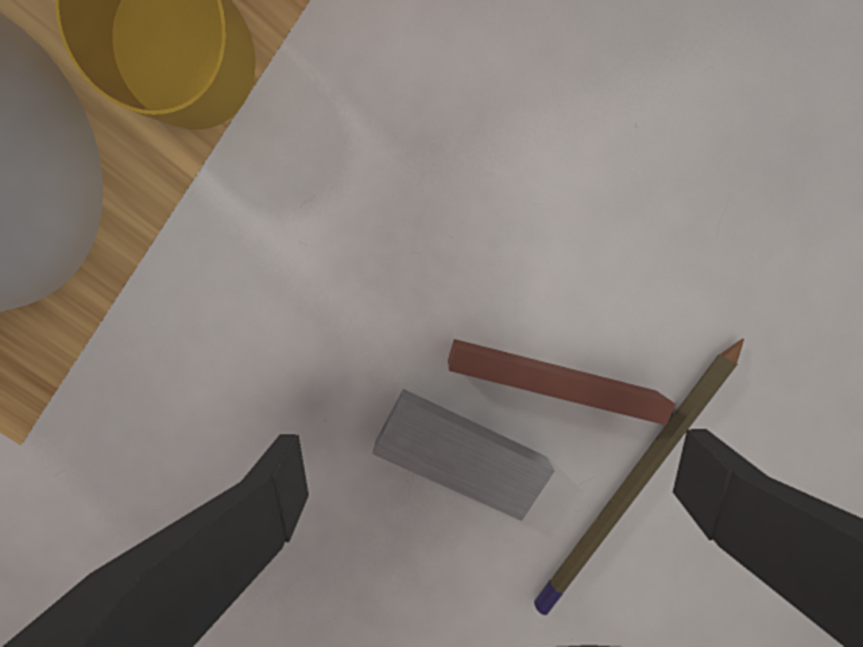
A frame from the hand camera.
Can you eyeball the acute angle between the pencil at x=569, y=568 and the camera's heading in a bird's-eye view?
28 deg.
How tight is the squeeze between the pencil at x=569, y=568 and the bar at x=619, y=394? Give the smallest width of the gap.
8 millimeters.
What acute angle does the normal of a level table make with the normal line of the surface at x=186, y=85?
0 deg.
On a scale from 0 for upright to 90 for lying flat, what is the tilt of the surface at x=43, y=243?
4 deg.
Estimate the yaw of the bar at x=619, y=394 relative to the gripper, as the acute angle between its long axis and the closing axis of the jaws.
16 deg.
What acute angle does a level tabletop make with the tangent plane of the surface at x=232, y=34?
89 deg.
